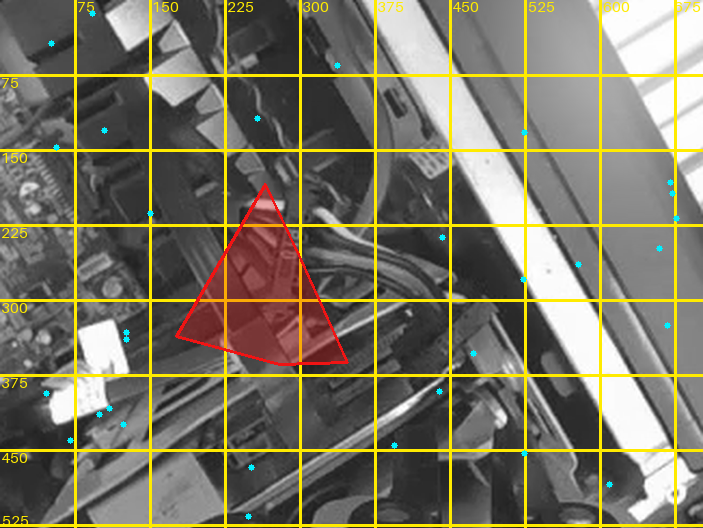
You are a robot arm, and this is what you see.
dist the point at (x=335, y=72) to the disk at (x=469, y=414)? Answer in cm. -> roughly 10.4 centimetres
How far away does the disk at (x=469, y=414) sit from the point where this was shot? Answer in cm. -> roughly 23.0 centimetres
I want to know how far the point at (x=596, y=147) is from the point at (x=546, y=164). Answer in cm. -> roughly 1.2 centimetres
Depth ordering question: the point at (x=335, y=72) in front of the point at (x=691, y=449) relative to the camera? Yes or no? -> no
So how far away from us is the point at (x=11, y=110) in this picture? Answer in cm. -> roughly 32.0 centimetres
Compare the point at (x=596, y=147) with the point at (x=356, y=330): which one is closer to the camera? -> the point at (x=596, y=147)
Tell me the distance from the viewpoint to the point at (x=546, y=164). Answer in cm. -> roughly 18.8 centimetres
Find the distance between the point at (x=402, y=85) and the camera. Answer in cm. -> roughly 21.4 centimetres
